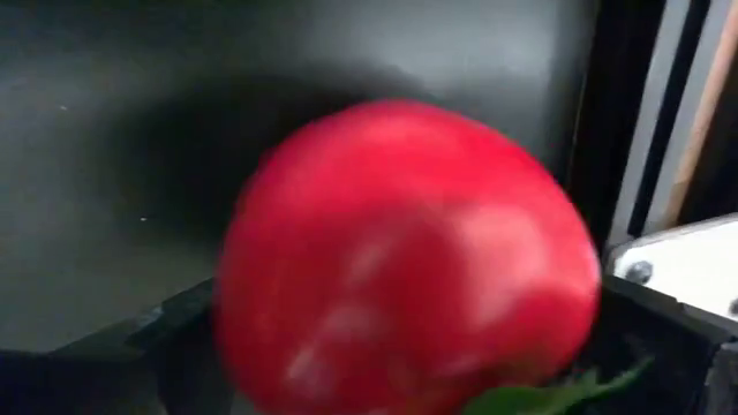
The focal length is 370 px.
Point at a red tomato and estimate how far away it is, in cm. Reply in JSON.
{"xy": [403, 254], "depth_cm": 6.2}
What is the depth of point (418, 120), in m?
0.070
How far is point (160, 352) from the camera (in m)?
0.061
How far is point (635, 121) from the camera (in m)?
0.101
